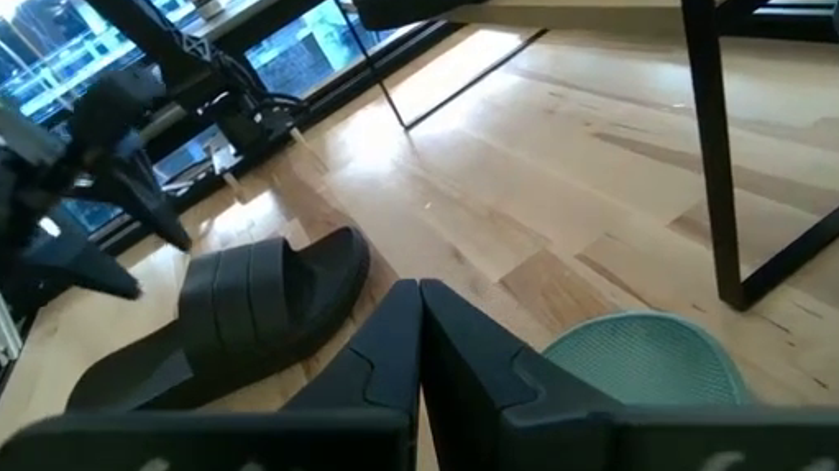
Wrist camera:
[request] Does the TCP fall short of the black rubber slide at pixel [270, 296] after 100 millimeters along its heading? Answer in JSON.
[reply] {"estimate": true}
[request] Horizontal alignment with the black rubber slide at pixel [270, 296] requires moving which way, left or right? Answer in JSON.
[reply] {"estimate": "left"}
